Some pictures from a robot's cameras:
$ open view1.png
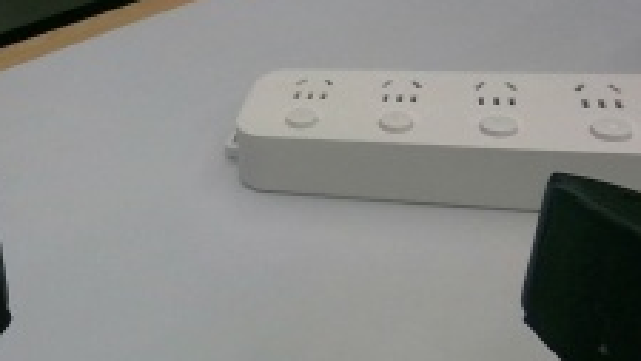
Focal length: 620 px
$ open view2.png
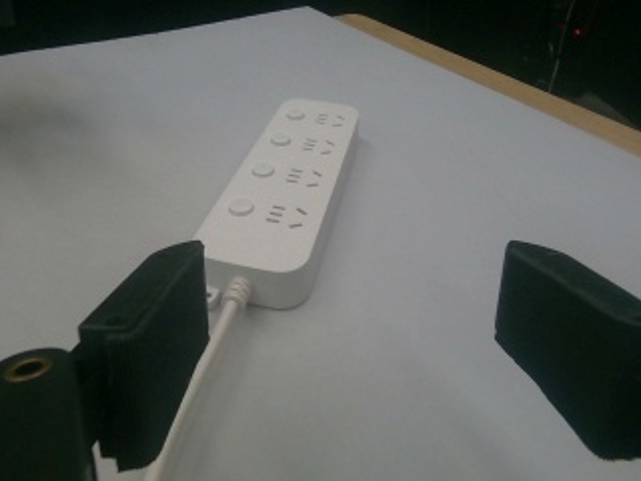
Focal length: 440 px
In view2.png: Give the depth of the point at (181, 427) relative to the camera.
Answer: Close to 0.192 meters.
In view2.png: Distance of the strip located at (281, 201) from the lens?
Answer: Roughly 0.273 meters.
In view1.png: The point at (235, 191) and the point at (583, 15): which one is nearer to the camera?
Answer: The point at (235, 191) is nearer the lens.
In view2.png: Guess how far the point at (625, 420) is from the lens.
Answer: 0.071 meters or so.
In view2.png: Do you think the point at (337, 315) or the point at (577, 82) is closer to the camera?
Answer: The point at (337, 315) sits closer.
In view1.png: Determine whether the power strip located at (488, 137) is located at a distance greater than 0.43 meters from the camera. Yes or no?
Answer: No
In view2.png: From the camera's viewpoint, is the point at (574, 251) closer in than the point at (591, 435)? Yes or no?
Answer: No
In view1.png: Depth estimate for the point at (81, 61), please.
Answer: Depth: 0.446 meters.
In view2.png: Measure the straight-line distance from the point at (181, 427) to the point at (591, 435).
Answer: Approximately 0.167 meters.
